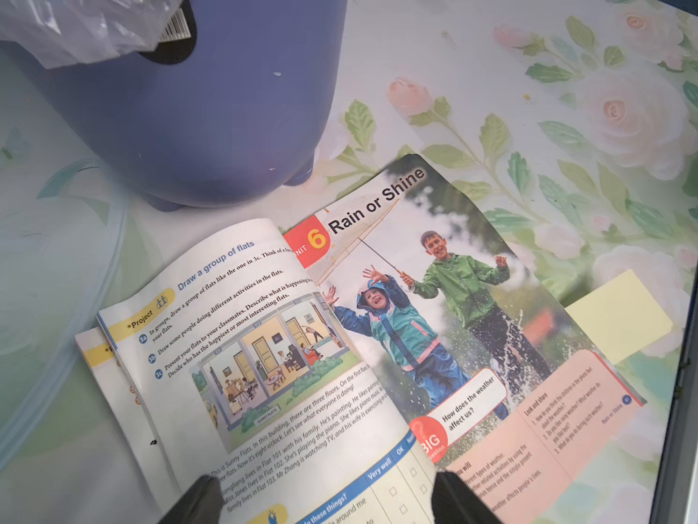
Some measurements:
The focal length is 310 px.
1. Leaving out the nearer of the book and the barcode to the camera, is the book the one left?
yes
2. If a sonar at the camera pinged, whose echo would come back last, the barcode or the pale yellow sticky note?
the pale yellow sticky note
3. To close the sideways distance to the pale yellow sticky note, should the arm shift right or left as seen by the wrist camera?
right
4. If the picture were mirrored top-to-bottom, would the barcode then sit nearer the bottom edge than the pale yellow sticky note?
yes
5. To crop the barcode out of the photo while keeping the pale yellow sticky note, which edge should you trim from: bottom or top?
top
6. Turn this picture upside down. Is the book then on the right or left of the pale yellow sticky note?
right
